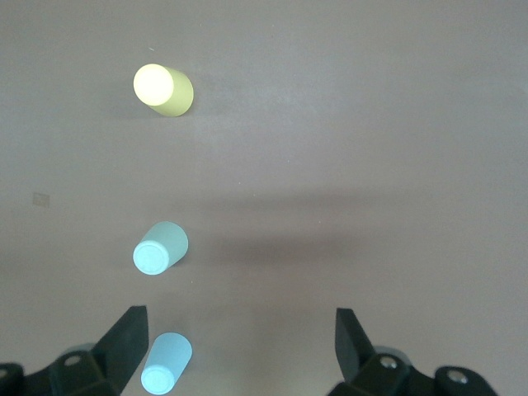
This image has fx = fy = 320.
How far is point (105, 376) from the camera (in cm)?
11.4
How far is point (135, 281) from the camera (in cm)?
58.4
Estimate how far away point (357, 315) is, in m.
0.588
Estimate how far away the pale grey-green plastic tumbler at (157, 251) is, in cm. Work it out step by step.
Real span ≈ 9.9 cm
Edge pixels: (139, 269), (181, 228)
Span in the image = √((181 − 139)² + (269 − 228)²) = 59 px
Depth = focal length × real span / span in the image = 320 × 9.9 / 59 = 53.7 cm
